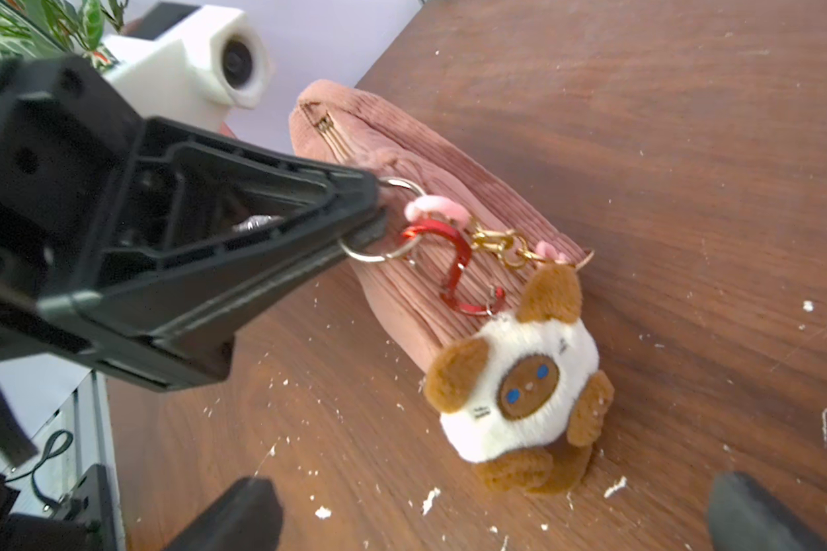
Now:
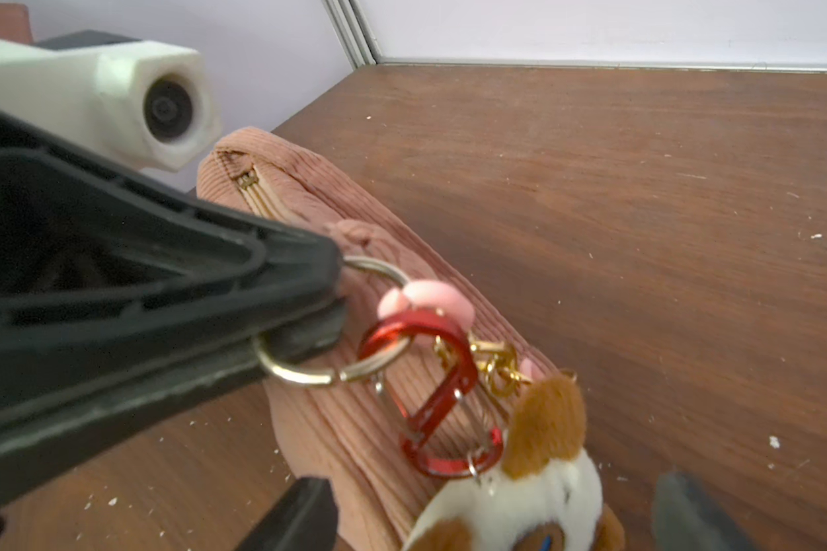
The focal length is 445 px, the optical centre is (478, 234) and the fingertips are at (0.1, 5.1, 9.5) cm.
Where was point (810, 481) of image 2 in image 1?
out of view
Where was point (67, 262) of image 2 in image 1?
[223, 200]
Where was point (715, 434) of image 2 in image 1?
[749, 303]
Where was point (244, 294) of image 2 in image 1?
[328, 217]
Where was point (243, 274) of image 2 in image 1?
[324, 204]
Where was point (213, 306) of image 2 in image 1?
[314, 226]
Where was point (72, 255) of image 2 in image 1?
[223, 195]
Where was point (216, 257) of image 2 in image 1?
[307, 193]
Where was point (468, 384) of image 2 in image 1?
[465, 260]
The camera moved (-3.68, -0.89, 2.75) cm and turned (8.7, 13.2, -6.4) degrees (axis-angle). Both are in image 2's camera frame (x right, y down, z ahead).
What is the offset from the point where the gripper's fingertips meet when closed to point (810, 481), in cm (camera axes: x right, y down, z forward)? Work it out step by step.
In image 1: out of view, so can't triangulate
Estimated depth ≈ 18.7 cm
Right of the camera ≈ 14.0 cm
Down from the camera ≈ 9.7 cm
From the fingertips = (right, down, depth) - fingertips = (14.0, 9.7, 18.7) - (0.1, 5.1, 9.5) = (13.9, 4.6, 9.2) cm
Between the fingers? no
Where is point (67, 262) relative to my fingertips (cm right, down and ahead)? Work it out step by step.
In image 1: (223, 200)
Lens distortion: small, but non-square pixels can throw off triangulation
Estimated depth ≈ 10.6 cm
Right of the camera = (x - centre x) × depth / focal length = (67 - 478) × 10.6 / 445 = -9.8 cm
Down from the camera = (y - centre y) × depth / focal length = (262 - 234) × 10.6 / 445 = 0.7 cm
From the fingertips = (right, down, depth) - fingertips = (-9.8, 0.7, 10.6) - (0.1, 5.1, 9.5) = (-9.9, -4.4, 1.1) cm
Between the fingers? no
